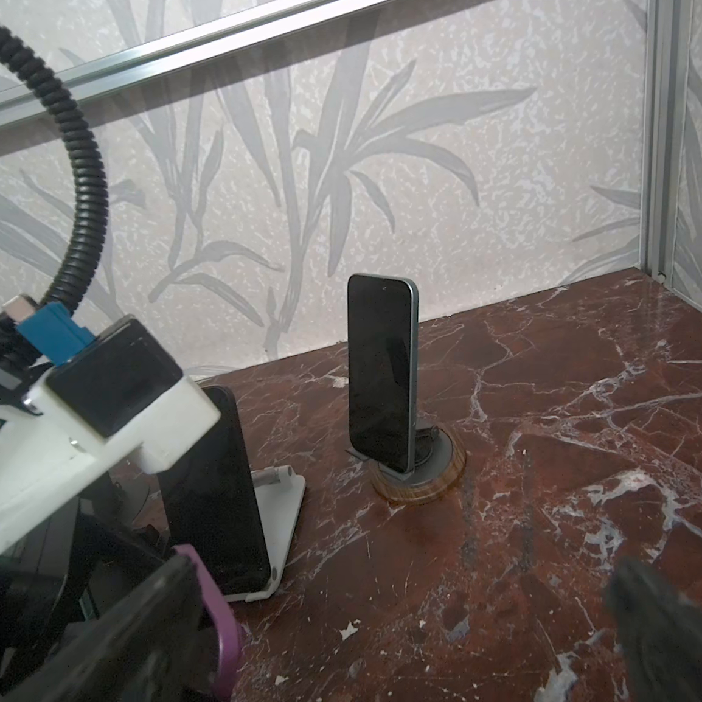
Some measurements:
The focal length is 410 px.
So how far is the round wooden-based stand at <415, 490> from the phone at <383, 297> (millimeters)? They're about 161 millimeters apart.
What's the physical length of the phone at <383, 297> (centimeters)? Roughly 15 centimeters.
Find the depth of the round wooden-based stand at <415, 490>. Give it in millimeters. It's 357 millimeters away.
